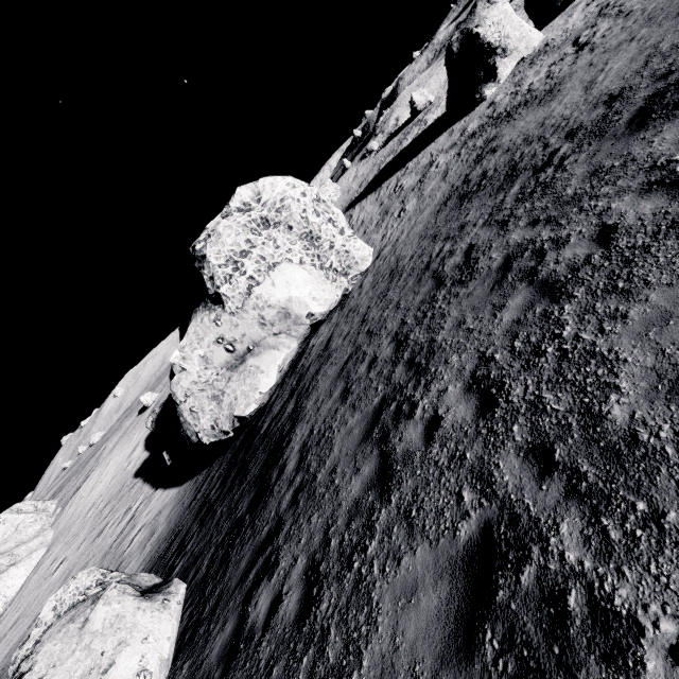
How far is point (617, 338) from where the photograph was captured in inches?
157

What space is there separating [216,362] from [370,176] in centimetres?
2650

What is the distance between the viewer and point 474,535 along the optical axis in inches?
148

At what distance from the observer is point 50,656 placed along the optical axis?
7.40 m

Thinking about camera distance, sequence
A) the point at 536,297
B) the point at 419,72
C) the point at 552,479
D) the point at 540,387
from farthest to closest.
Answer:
the point at 419,72 > the point at 536,297 > the point at 540,387 > the point at 552,479

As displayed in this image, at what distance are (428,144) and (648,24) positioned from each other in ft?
56.9

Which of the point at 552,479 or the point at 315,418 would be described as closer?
the point at 552,479

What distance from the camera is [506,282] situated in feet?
22.2

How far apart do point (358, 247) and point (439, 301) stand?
931 centimetres

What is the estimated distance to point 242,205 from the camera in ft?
50.8

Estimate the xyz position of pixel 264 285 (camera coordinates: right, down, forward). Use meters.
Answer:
(-3.36, -2.41, 15.25)

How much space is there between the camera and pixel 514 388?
475 centimetres

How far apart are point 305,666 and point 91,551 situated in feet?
112

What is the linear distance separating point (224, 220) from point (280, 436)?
9981mm

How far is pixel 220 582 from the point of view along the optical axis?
27.1 feet

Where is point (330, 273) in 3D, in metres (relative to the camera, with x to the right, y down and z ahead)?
(-0.45, -3.29, 16.83)

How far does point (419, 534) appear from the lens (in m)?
4.36

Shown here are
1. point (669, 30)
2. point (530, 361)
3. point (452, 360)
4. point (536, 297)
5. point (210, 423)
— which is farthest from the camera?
point (210, 423)

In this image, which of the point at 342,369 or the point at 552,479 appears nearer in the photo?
the point at 552,479

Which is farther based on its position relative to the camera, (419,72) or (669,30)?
(419,72)

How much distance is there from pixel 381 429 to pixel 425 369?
1.52 meters

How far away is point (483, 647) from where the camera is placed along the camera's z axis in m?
2.98

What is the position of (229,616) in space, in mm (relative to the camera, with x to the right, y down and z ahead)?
(-2203, 5567, 6812)
